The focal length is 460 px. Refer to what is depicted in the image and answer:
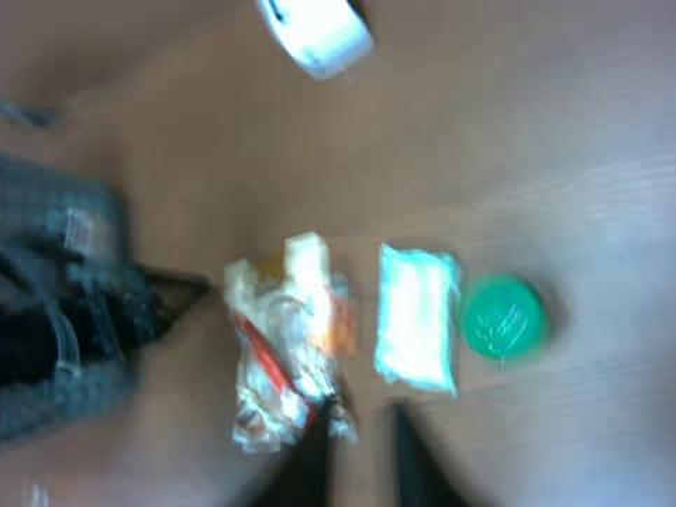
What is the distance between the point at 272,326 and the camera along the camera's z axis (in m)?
0.554

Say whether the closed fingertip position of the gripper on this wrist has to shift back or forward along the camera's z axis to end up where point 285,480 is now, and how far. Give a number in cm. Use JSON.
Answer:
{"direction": "back", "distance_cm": 3.3}

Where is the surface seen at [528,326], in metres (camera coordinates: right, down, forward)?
(0.141, 0.054, 0.329)

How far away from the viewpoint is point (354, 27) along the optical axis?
491mm

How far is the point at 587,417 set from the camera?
0.373m

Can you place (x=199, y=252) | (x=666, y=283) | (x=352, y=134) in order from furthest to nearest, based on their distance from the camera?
(x=199, y=252), (x=352, y=134), (x=666, y=283)

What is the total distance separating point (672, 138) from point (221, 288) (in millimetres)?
538

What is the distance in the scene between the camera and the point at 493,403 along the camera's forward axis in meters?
0.420

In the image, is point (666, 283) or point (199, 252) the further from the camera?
point (199, 252)

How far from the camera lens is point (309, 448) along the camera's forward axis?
0.232 feet

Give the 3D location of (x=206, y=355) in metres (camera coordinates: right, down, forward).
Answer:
(-0.183, 0.143, 0.652)

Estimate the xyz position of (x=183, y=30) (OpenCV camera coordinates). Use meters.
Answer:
(-0.242, -0.352, 0.730)

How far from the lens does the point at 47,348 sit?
0.362m

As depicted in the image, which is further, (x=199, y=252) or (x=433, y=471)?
(x=199, y=252)

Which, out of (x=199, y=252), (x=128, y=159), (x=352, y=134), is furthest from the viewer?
(x=128, y=159)

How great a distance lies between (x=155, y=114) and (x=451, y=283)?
1.900ft

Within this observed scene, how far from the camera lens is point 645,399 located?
13.79 inches

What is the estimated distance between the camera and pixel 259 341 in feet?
1.829

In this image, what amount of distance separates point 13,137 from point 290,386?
0.949 m

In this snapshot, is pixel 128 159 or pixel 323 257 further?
pixel 128 159

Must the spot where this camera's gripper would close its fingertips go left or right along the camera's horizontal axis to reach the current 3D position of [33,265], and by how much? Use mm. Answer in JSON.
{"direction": "left", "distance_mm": 252}

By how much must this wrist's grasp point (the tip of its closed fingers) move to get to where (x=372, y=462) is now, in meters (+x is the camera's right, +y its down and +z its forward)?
(0.032, 0.191, 0.395)

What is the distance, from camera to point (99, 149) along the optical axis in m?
0.854

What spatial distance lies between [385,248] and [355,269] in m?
0.044

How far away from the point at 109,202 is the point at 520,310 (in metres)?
0.640

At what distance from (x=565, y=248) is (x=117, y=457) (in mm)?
744

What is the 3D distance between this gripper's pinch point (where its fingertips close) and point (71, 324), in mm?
358
